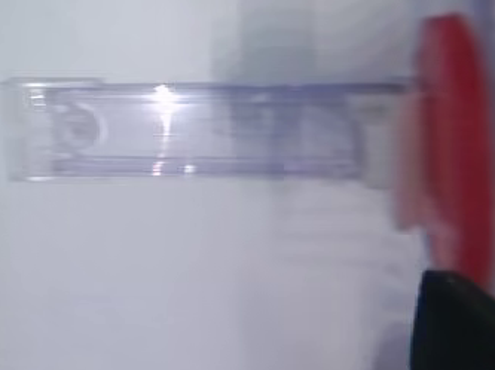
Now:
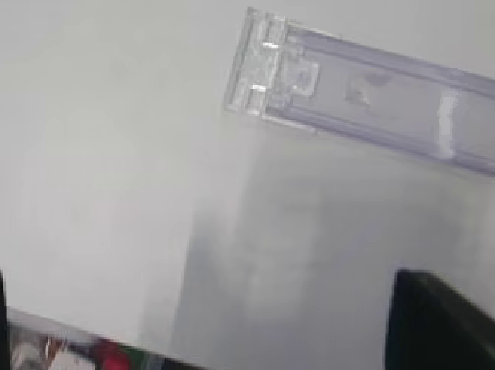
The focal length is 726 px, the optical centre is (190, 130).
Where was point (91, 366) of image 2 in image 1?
hidden
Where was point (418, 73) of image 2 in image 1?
out of view
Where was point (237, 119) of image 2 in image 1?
out of view
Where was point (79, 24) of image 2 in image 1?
out of view
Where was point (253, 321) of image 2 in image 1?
out of view
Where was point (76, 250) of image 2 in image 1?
out of view
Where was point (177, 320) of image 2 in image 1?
out of view
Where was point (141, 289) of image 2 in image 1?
out of view
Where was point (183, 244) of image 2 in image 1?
out of view
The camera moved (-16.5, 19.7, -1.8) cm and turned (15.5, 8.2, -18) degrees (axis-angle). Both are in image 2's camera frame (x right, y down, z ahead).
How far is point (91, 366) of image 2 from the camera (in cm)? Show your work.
Same point in image 1: hidden, so can't triangulate
Estimated depth ≈ 73.4 cm
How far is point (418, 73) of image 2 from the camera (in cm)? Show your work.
Same point in image 1: out of view, so can't triangulate
Estimated depth ≈ 26.8 cm
